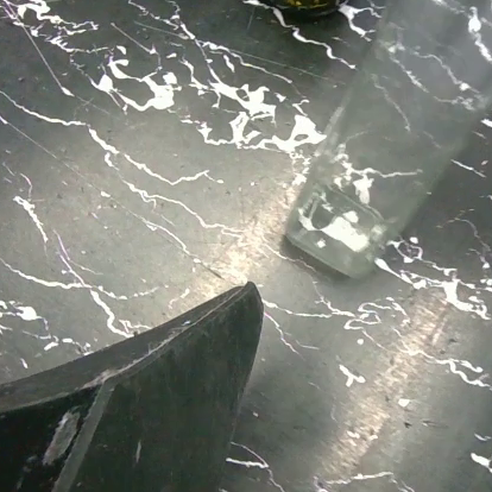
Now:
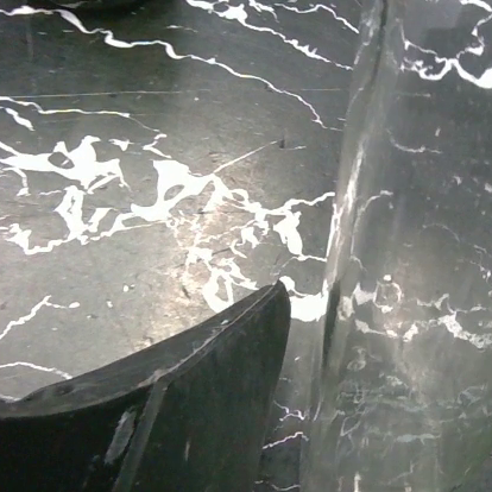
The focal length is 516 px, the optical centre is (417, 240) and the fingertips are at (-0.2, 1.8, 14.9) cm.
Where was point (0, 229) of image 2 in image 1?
[196, 122]
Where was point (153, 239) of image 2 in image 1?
[279, 161]
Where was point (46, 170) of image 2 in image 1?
[233, 98]
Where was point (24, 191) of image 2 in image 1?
[216, 105]
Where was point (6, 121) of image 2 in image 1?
[221, 62]
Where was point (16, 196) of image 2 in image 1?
[211, 106]
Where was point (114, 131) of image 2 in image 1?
[279, 88]
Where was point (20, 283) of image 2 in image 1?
[195, 157]
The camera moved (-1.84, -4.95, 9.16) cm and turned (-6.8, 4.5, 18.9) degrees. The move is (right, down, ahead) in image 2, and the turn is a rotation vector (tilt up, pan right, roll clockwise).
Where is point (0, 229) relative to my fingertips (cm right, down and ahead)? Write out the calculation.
In image 1: (196, 122)
Lens distortion: small
Corrected for the turn = (196, 122) rotated by (6.8, -4.5, -18.9) degrees = (101, 142)
Disparity in x = 101 - 0 = 101 px
Pixels from centre = 101 - 417 = -316 px
Depth = (focal length × move right - pixels from centre × move ahead) / disparity = (516 × (-1.84) - (-316) × 9.16) / 101 = (-949.44 - (-2894.56)) / 101 = 1945.12 / 101 = 19.3 cm
Right of the camera ≈ -15.9 cm
Down from the camera ≈ -0.4 cm
Offset = (right, down, depth) - fingertips = (-15.9, -0.4, 19.3) - (-0.2, 1.8, 14.9) = (-15.7, -2.2, 4.4) cm
Would the fingertips close on that exact spot? no
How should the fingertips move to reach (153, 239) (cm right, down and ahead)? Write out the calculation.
In image 1: (279, 161)
Lens distortion: small
Corrected for the turn = (279, 161) rotated by (6.8, -4.5, -18.9) degrees = (202, 154)
Disparity in y = 154 - 239 = -85 px
Pixels from centre = 154 - 240 = -86 px
Depth = (focal length × move down - pixels from centre × move ahead) / disparity = (516 × (-4.95) - (-86) × 9.16) / (-85) = (-2554.2 - (-787.76)) / (-85) = -1766.44 / (-85) = 20.8 cm
Right of the camera = (x - centre x) × depth / focal length = (153 - 417) × 20.8 / 516 = -10.6 cm
Down from the camera = (y - centre y) × depth / focal length = (239 - 240) × 20.8 / 516 = 0.0 cm
Offset = (right, down, depth) - fingertips = (-10.6, 0.0, 20.8) - (-0.2, 1.8, 14.9) = (-10.4, -1.8, 5.9) cm
Would the fingertips close on that exact spot? no
